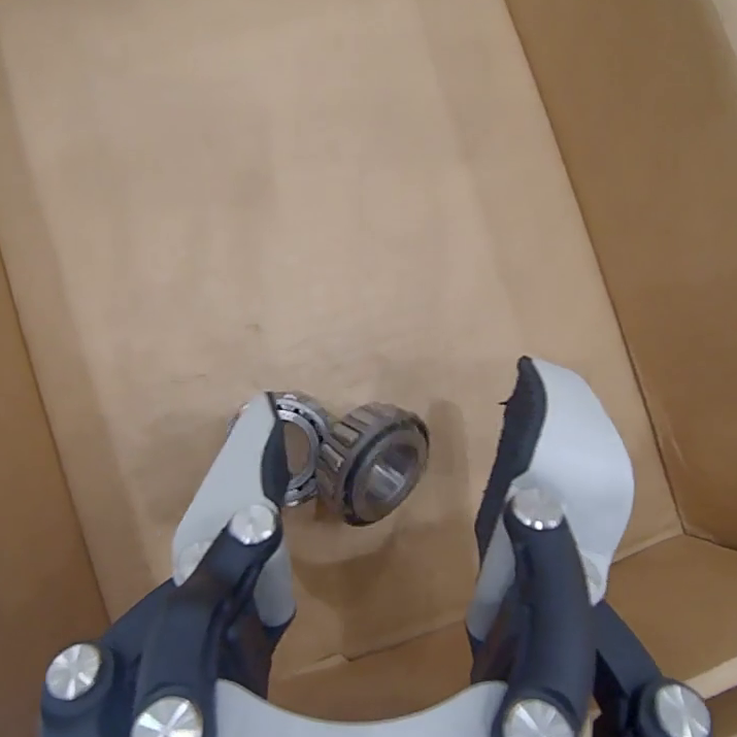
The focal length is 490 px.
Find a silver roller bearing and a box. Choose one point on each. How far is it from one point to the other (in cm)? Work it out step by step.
Silver roller bearing: at (375, 453), depth ≈ 13.7 cm
Box: at (151, 151), depth ≈ 16.5 cm
Gap in the image plane ≈ 12.6 cm
Depth gap = 16.5 − 13.7 = 2.8 cm
Distance = √(gap in the image plane² + depth gap²) = √(12.6² + 2.8²) = 12.9 cm
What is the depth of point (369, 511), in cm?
14.1
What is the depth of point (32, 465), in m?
0.146
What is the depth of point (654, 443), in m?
0.170
